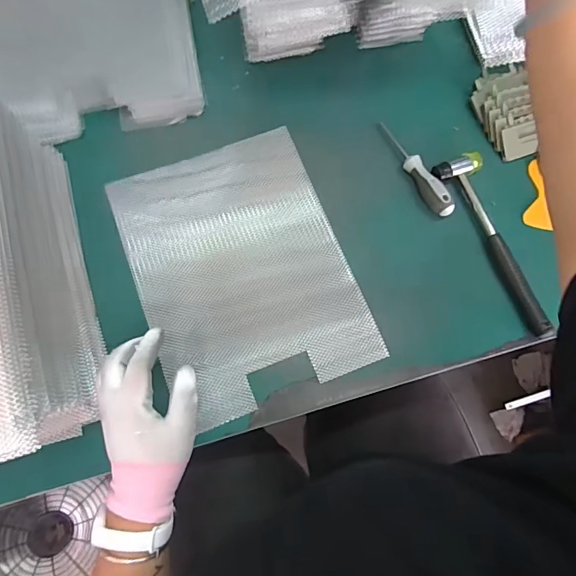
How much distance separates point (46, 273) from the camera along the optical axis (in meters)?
0.426

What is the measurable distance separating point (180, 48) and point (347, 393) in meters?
0.485

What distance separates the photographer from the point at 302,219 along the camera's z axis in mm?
545

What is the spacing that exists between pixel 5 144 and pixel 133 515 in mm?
374

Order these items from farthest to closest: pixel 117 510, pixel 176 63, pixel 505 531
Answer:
1. pixel 176 63
2. pixel 117 510
3. pixel 505 531

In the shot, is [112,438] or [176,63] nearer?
[112,438]

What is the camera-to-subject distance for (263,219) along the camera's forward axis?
1.804 feet

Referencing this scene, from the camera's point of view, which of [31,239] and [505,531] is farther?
[31,239]

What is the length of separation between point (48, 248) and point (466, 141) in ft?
1.764

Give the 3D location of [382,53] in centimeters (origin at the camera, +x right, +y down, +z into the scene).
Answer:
(13.5, -33.7, 62.9)

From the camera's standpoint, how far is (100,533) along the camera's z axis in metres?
0.355

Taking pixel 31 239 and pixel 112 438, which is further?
pixel 31 239

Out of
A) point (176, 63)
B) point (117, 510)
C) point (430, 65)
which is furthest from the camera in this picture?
point (430, 65)

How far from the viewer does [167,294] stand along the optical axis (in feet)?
1.644

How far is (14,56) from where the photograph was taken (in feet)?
1.770

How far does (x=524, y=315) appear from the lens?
1.669 feet

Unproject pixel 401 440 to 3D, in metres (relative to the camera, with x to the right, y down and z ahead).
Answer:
(0.167, 0.226, 0.631)

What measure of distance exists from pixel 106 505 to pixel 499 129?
2.027ft

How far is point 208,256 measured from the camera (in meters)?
0.531

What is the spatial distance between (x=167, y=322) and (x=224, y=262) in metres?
0.103

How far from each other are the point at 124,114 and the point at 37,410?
395 mm

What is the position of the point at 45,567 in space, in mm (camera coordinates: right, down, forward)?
(-464, 535, 794)

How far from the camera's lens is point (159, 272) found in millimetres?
510
